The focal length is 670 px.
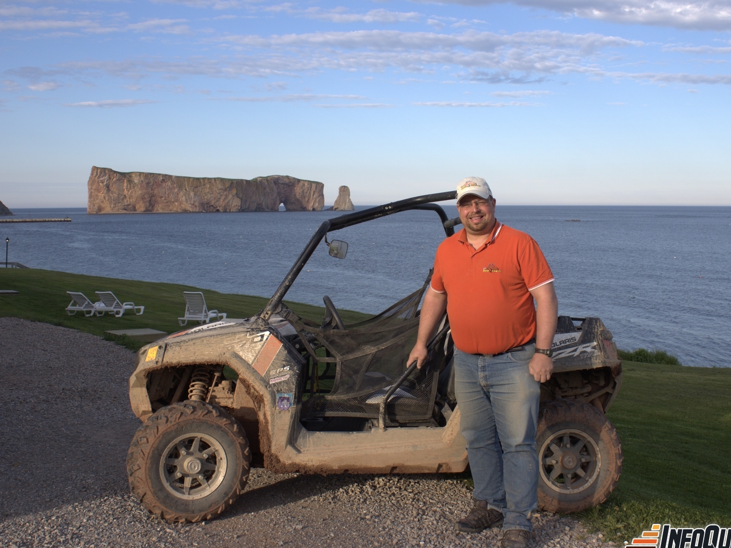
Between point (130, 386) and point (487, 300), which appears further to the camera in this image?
point (130, 386)

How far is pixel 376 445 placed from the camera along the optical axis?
5.06 metres

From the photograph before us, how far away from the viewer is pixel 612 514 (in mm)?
4828

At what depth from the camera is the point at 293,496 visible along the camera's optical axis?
17.6 ft

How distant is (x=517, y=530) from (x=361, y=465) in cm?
124

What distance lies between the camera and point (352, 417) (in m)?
5.44

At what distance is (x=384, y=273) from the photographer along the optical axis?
5961 centimetres

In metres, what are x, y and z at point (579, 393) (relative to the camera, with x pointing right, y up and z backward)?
(1.75, -0.98, -5.48)

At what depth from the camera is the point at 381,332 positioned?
5212 millimetres

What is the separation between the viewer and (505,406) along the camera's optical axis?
4.44m

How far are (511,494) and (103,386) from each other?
7311 millimetres

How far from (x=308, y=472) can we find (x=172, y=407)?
112cm

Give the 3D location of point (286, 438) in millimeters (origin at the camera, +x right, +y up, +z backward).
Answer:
(-586, -1217, -4997)

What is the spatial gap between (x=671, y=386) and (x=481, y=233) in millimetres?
13482

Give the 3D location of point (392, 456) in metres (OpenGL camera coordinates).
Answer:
(0.20, -1.36, -5.01)

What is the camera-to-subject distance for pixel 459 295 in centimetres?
445

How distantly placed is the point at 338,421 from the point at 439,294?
1.57 m

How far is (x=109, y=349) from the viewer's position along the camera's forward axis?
512 inches

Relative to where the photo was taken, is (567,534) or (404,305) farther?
(404,305)

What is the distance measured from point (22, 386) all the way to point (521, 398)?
7.98 m
